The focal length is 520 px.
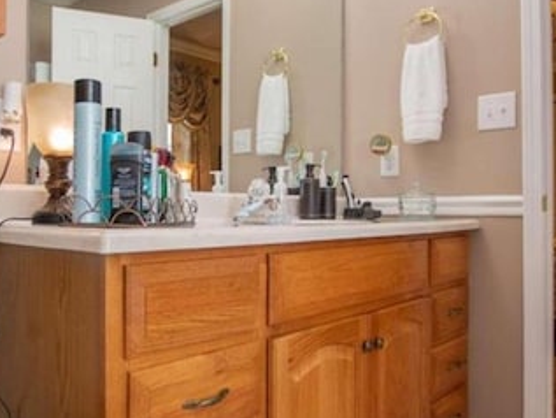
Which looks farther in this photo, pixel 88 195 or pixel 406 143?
pixel 406 143

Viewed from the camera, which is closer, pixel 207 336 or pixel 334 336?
pixel 207 336

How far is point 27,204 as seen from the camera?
1215mm

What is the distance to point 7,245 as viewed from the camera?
105cm

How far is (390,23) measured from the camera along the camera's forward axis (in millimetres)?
2177

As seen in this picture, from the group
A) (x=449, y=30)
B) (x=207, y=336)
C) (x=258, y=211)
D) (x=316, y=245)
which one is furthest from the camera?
(x=449, y=30)

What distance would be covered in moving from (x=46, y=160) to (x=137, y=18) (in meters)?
0.59

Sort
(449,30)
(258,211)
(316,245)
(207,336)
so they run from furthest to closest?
(449,30) > (258,211) > (316,245) > (207,336)

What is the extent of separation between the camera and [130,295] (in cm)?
83

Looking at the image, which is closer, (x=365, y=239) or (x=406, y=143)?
(x=365, y=239)

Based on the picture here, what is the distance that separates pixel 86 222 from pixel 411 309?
38.9 inches

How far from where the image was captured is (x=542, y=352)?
1.85 metres

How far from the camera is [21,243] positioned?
3.24 feet

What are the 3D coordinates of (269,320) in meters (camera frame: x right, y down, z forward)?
(-0.02, 0.23, 1.09)

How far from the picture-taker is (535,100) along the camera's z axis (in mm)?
1821

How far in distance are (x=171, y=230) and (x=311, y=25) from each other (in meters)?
1.57

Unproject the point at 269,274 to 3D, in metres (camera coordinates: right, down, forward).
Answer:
(-0.02, 0.14, 1.09)

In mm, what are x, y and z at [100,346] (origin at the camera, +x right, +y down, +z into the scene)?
(-286, 221, 799)

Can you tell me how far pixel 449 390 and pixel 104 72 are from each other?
151cm

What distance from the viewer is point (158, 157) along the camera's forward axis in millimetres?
1235

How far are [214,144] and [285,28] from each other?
61 centimetres

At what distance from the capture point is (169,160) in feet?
4.36

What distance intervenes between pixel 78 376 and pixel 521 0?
1.82m
